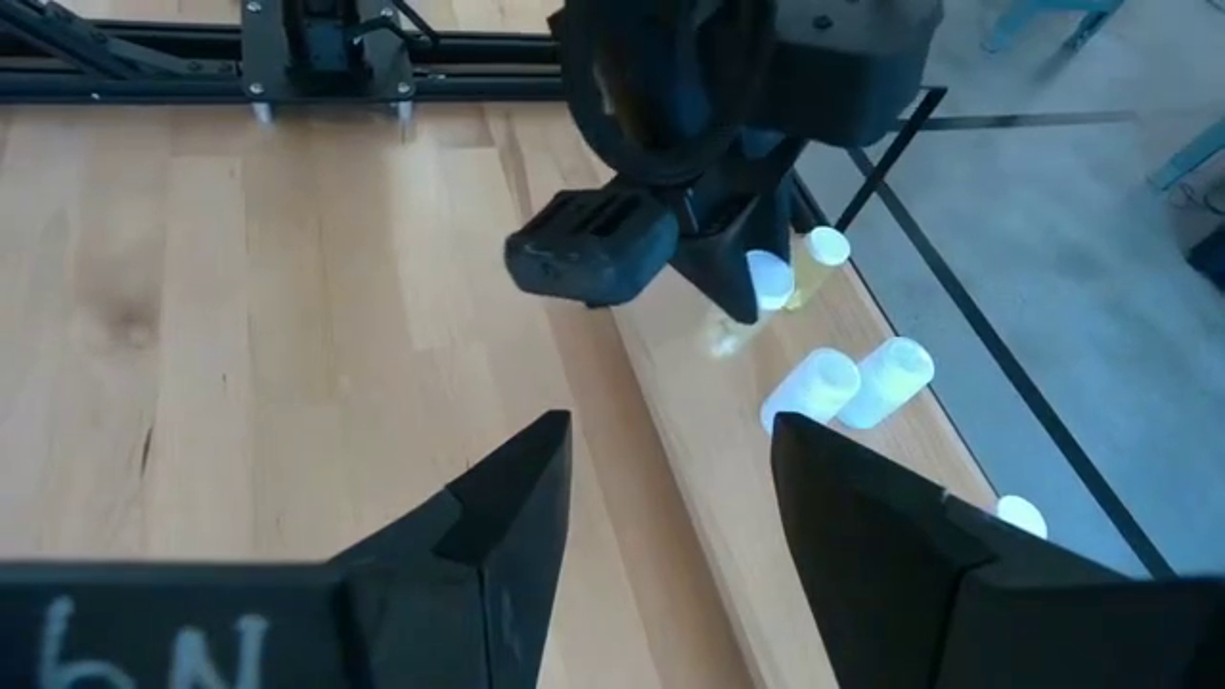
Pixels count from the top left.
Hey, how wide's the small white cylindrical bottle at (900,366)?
About 3.4 centimetres across.
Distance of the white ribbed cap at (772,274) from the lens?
Roughly 28.7 centimetres.
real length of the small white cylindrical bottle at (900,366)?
Approximately 6.5 centimetres.
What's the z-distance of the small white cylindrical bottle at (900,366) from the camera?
Looks like 34.9 centimetres.
